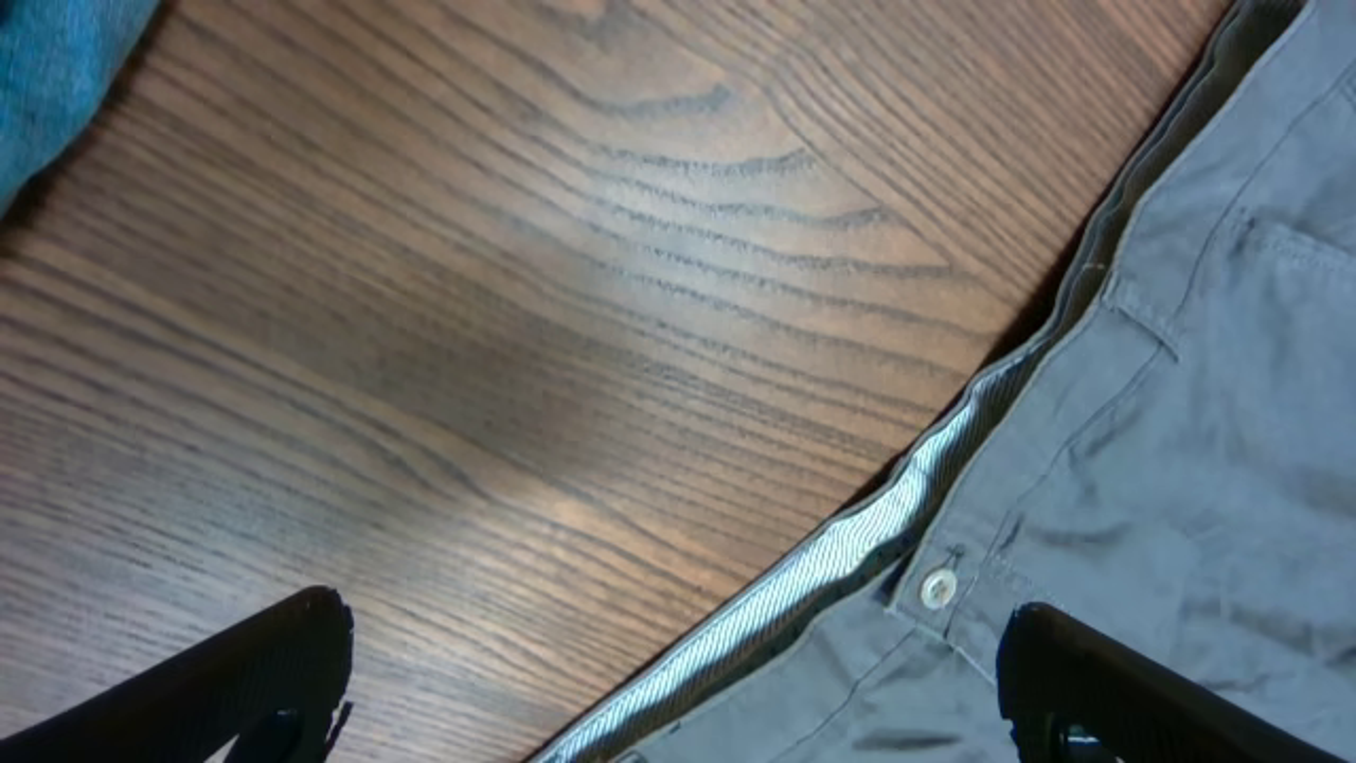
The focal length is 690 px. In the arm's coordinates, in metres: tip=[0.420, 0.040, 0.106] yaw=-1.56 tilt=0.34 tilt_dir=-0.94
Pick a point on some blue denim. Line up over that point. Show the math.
Blue denim: at (68, 39)
Going straight down, the gripper lands at: (568, 403)
Gap right in the picture ≈ -0.095 m
Gap up in the picture ≈ 0.087 m
Picture right, in the arm's axes = (cos(yaw), sin(yaw)) = (cos(-1.56), sin(-1.56)) = (0.011, -1.000)
Picture up, in the arm's axes = (-sin(yaw), cos(yaw)) = (1.000, 0.011)
Move = gap right × picture right + gap up × picture up = -0.095 × (0.011, -1.000) + 0.087 × (1.000, 0.011) = (0.086, 0.096) m
Target = tip + move = (0.420, 0.040) + (0.086, 0.096) = (0.506, 0.136) m
Distance to move = √(0.086² + 0.096²) = 0.129 m
Lined up already (within 0.02 m)? 0.129 ≥ 0.02, so no
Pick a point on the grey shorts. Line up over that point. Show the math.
Grey shorts: at (1123, 488)
Going straight down, the gripper lands at: (568, 403)
Gap right in the picture ≈ 0.216 m
Gap up in the picture ≈ -0.051 m
Picture right, in the arm's axes = (cos(yaw), sin(yaw)) = (cos(-1.56), sin(-1.56)) = (0.011, -1.000)
Picture up, in the arm's axes = (-sin(yaw), cos(yaw)) = (1.000, 0.011)
Move = gap right × picture right + gap up × picture up = 0.216 × (0.011, -1.000) + (-0.051) × (1.000, 0.011) = (-0.049, -0.217) m
Target = tip + move = (0.420, 0.040) + (-0.049, -0.217) = (0.371, -0.177) m
Distance to move = √((-0.049)² + (-0.217)²) = 0.222 m
Lined up already (within 0.02 m)? 0.222 ≥ 0.02, so no
